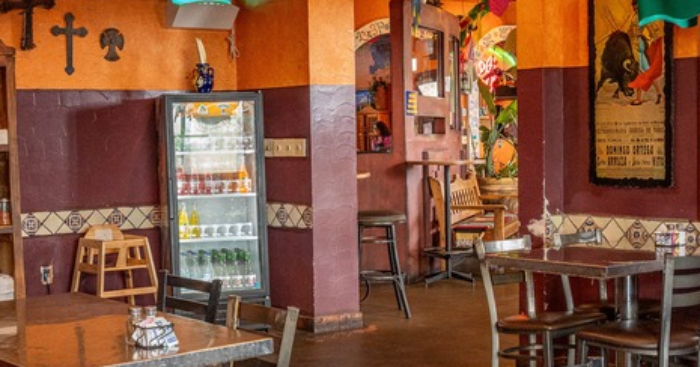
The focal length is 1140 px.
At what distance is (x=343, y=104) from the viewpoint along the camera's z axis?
867 cm

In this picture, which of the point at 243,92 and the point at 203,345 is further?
the point at 243,92

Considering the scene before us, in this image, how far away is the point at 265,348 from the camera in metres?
3.75

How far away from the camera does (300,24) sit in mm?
8500

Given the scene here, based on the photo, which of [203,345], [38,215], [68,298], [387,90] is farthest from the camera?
[387,90]

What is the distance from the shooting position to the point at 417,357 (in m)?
7.72

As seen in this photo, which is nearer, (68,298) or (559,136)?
(68,298)

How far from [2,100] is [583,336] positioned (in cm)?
375

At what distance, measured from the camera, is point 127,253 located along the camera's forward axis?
8186 millimetres

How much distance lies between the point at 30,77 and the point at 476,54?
7465mm

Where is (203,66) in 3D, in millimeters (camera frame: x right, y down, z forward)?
(-1106, -883, 8615)

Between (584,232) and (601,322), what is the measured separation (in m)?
0.75

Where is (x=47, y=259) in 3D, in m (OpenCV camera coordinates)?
(-2.21, 0.55, 8.23)

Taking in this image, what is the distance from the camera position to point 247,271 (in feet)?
29.3

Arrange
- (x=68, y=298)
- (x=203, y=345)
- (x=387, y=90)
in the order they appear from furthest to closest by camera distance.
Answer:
(x=387, y=90), (x=68, y=298), (x=203, y=345)

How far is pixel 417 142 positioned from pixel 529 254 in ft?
17.3

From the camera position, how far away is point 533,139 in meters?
6.76

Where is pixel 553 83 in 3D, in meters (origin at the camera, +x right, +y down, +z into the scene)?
(1.18, -0.58, 6.69)

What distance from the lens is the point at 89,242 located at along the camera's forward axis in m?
8.14

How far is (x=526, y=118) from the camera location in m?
6.80

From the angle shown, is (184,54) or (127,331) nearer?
(127,331)

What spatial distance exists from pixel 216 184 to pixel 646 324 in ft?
13.0

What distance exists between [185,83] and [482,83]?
6.32 m
